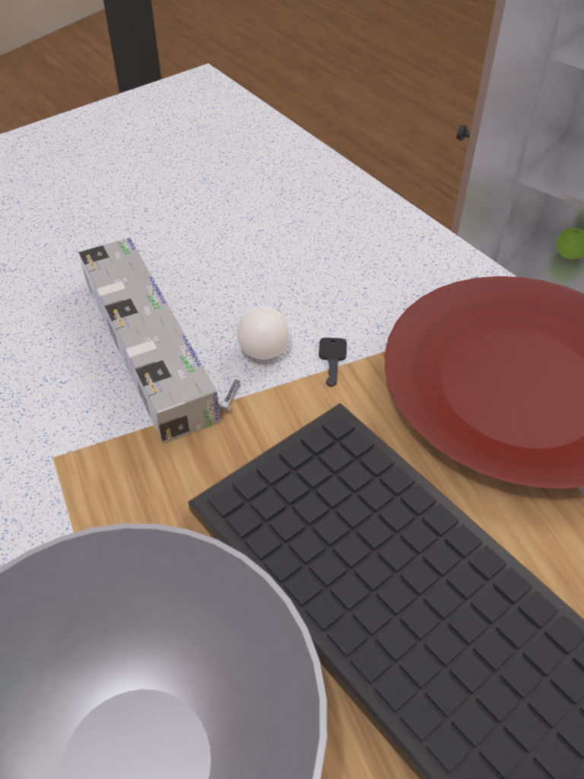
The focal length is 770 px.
The direct distance between the bolt at x=226, y=403 and the box at x=150, y=341 works out to 0.07m.
Between the surface at x=133, y=740 and the surface at x=217, y=506, the one that lies farther from the camera is the surface at x=217, y=506.
The scene depth at the key at x=332, y=354 is 0.59m.
From the lens, the box at x=150, y=341 is about 0.55m away.
The segment joining the key at x=332, y=354 and the surface at x=217, y=506 has a length of 0.16m.
